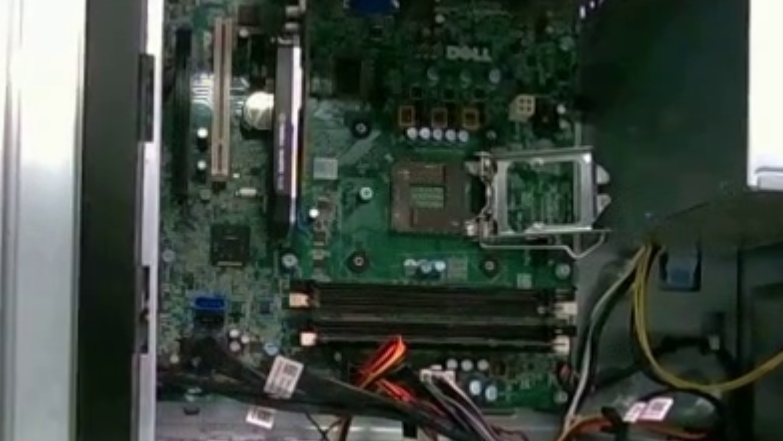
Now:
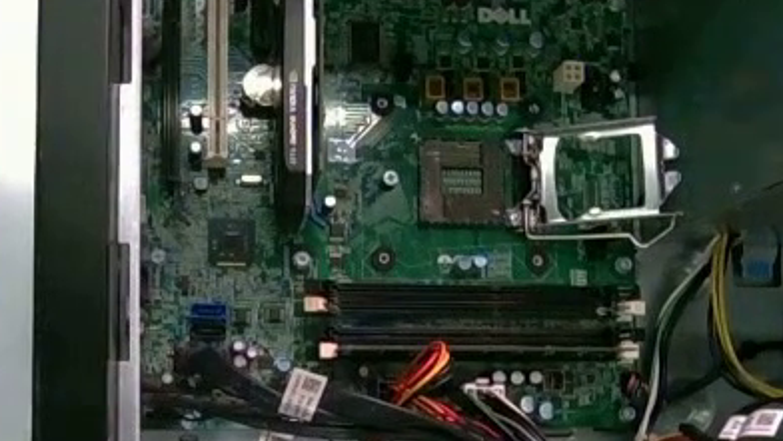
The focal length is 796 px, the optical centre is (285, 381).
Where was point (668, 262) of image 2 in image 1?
[602, 268]
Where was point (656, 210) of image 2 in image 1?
[588, 227]
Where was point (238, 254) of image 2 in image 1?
[235, 255]
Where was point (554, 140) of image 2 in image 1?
[506, 164]
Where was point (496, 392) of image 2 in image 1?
[447, 377]
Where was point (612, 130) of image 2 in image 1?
[555, 157]
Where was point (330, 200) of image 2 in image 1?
[314, 212]
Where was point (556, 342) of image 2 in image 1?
[499, 336]
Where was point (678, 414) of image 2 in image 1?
[605, 398]
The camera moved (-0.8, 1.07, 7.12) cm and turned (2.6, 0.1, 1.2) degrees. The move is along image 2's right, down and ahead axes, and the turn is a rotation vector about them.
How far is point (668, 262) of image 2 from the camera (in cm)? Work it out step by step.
Match in image 1: (602, 268)
Lens distortion: small
Corrected for the turn = (602, 268) rotated by (-2.6, -0.1, -1.2) degrees = (597, 298)
Disparity in x = 597 - 668 = -71 px
Pixels from centre = 597 - 285 = 312 px
Depth = (focal length * move right - pixels from centre * move ahead) / disparity = (796 * (-0.8) - 312 * 7.12) / (-71) = (-636.8 - 2221.44) / (-71) = -2858.24 / (-71) = 40.3 cm
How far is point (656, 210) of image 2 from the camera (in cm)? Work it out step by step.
Match in image 1: (588, 227)
Lens distortion: small
Corrected for the turn = (588, 227) rotated by (-2.6, -0.1, -1.2) degrees = (581, 258)
Disparity in x = 581 - 656 = -75 px
Pixels from centre = 581 - 285 = 296 px
Depth = (focal length * move right - pixels from centre * move ahead) / disparity = (796 * (-0.8) - 296 * 7.12) / (-75) = (-636.8 - 2107.52) / (-75) = -2744.32 / (-75) = 36.6 cm
